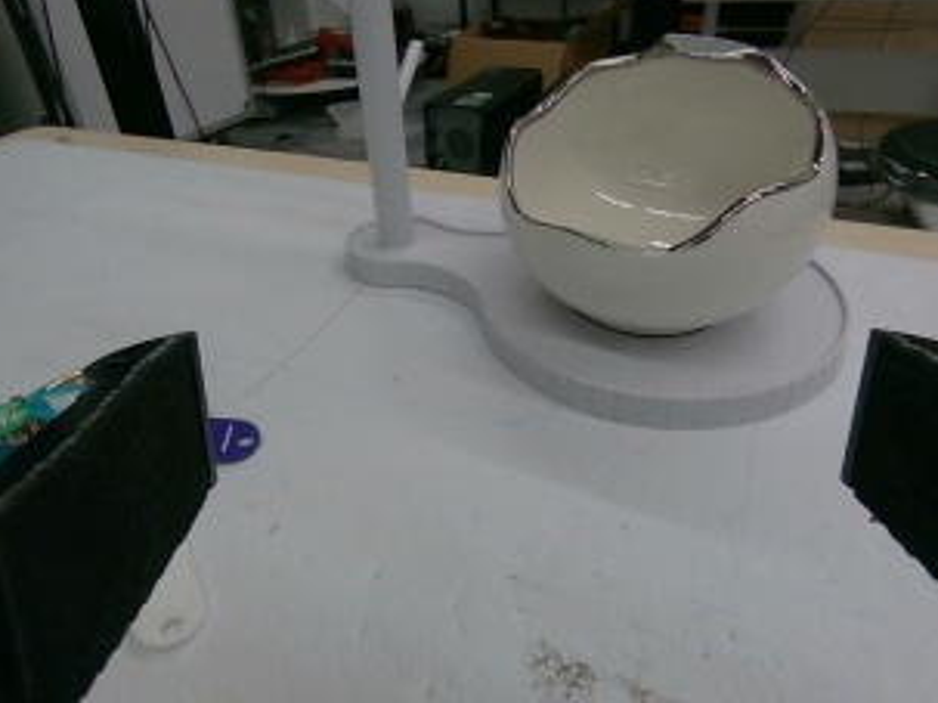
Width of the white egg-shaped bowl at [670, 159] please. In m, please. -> About 0.124 m, judging by the image.
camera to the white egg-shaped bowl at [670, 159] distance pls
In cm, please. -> I'd estimate 32.0 cm.
